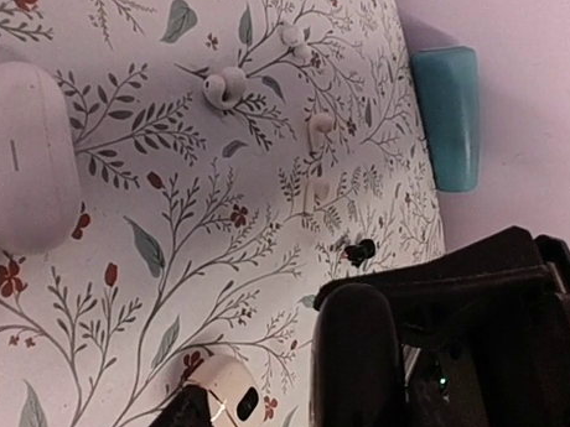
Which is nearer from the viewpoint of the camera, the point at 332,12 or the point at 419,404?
the point at 419,404

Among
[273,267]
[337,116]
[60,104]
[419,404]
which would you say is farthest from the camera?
[337,116]

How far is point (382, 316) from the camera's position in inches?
3.97

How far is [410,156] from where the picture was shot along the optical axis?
52.2 centimetres

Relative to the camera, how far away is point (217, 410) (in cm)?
18.2

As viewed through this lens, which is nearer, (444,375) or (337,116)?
(444,375)

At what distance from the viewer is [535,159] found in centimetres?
58.0

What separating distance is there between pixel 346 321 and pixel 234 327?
0.144m

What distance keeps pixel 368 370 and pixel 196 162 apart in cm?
15.3

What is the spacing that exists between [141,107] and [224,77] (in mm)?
56

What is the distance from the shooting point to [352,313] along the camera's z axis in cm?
10.0

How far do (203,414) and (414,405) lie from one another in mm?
51

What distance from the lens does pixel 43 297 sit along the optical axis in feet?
0.465

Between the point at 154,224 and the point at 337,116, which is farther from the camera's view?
the point at 337,116

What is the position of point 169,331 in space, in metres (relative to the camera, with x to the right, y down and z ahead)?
(-0.056, 0.056, 0.193)

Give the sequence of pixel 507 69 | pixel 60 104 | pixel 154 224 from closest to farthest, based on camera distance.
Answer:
pixel 60 104 < pixel 154 224 < pixel 507 69

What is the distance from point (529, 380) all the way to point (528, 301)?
28mm

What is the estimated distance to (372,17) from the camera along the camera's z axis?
0.455m

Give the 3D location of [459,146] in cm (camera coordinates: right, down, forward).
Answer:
(25.3, -9.6, 57.4)

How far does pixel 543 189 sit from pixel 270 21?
538 millimetres

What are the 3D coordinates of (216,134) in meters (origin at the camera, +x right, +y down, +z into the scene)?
(-0.038, -0.044, 0.229)

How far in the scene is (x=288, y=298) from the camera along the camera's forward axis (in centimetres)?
27.5

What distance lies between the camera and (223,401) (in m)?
0.185
